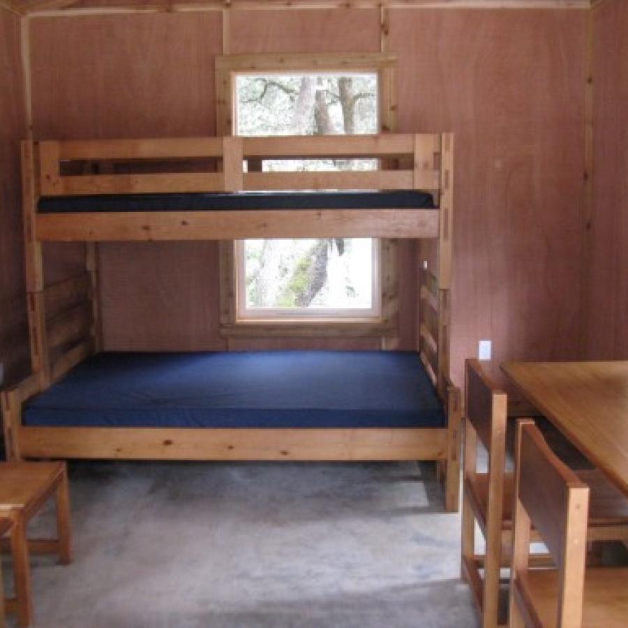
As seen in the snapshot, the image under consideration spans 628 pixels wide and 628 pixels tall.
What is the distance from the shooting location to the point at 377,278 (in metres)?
4.30

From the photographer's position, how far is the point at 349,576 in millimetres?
2584

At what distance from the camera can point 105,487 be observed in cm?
338

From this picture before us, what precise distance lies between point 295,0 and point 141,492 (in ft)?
9.10

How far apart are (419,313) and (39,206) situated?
2.18 meters

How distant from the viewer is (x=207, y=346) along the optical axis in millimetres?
4375

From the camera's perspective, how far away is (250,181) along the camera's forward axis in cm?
319

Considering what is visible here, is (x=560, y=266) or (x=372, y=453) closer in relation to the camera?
(x=372, y=453)

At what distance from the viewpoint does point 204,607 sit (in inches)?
94.3

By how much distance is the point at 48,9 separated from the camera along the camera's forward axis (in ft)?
13.5

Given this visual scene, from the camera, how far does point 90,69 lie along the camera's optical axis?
418 centimetres

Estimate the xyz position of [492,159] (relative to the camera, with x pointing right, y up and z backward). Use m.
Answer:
(1.03, 0.89, -4.14)

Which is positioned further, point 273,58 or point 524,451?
point 273,58

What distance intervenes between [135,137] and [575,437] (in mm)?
3194

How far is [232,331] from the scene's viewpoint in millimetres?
4316

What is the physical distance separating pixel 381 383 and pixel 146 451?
114 cm

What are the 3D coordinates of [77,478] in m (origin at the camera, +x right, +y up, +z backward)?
(-1.15, -0.80, -3.50)

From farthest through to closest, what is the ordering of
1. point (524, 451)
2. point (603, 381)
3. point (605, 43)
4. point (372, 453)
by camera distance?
point (605, 43) > point (372, 453) > point (603, 381) > point (524, 451)

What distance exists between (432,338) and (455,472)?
0.82 metres

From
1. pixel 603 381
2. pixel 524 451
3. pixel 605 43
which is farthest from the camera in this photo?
pixel 605 43

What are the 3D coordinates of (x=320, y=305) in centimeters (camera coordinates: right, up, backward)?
(4, 5, -438)

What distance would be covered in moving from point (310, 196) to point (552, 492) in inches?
81.5

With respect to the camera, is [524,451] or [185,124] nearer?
[524,451]
